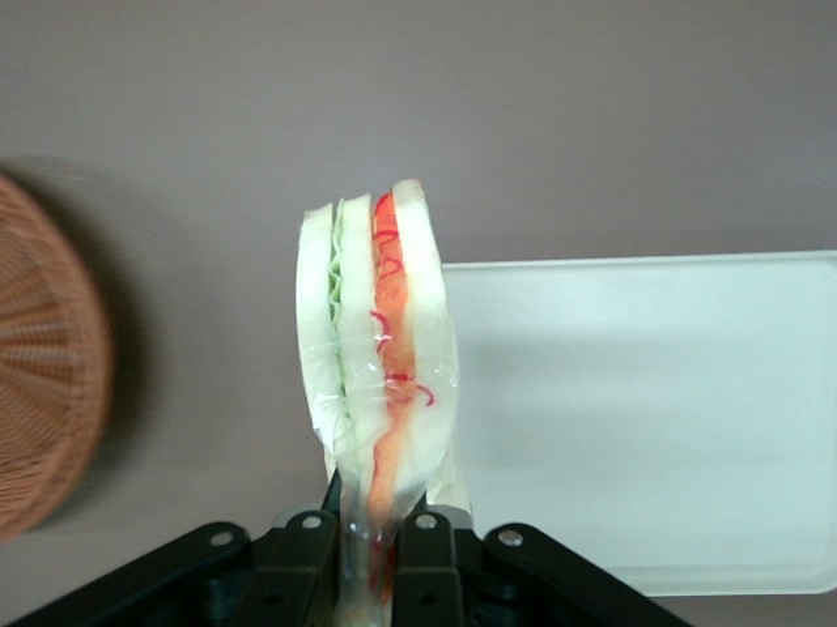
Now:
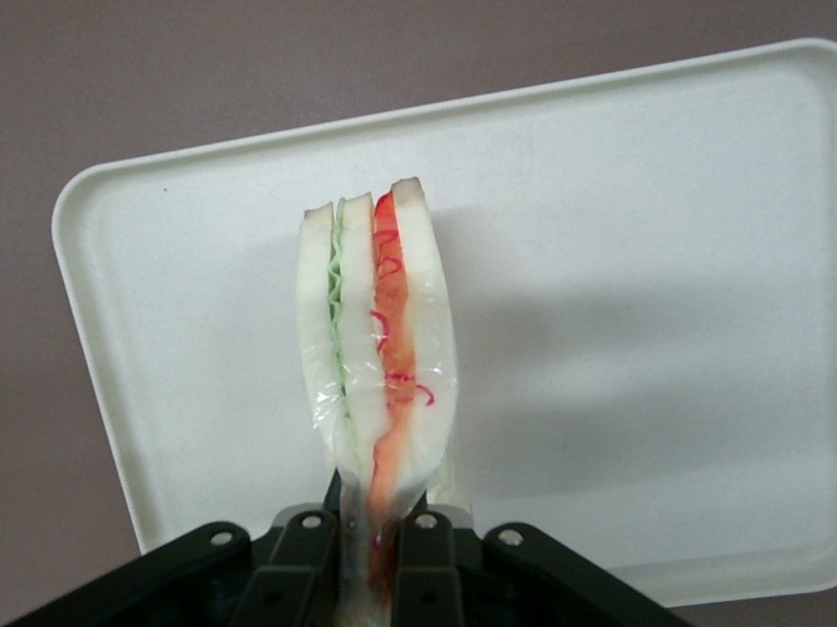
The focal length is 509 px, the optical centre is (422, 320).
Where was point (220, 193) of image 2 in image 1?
[469, 289]
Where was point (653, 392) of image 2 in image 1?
[728, 451]
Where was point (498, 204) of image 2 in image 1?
[648, 319]
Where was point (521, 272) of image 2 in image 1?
[655, 364]
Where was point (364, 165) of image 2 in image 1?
[566, 284]
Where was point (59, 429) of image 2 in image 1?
hidden
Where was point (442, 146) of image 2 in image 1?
[618, 279]
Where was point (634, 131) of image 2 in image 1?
[739, 286]
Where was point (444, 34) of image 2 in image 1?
[630, 212]
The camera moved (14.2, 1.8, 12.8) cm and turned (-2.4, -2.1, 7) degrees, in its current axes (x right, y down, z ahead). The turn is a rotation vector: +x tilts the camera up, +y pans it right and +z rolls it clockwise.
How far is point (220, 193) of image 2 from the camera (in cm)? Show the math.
Same point in image 1: (469, 289)
Lens distortion: small
Without the rotation = (469, 289) rotated by (2.4, 2.1, -7) degrees = (483, 261)
Shift in x = 483 - 220 = 263 px
Pixels from centre = 483 - 422 = 61 px
Depth = (focal length * move right - pixels from centre * move ahead) / shift = (509 * 14.2 - 61 * 12.8) / 263 = (7227.8 - 780.8) / 263 = 6447 / 263 = 24.5 cm
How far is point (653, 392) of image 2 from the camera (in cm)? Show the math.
Same point in image 1: (728, 451)
Lens distortion: small
Without the rotation = (728, 451) rotated by (2.4, 2.1, -7) degrees = (764, 392)
Shift in x = 764 - 653 = 111 px
Pixels from centre = 764 - 422 = 342 px
Depth = (focal length * move right - pixels from centre * move ahead) / shift = (509 * 14.2 - 342 * 12.8) / 111 = (7227.8 - 4377.6) / 111 = 2850.2 / 111 = 25.7 cm
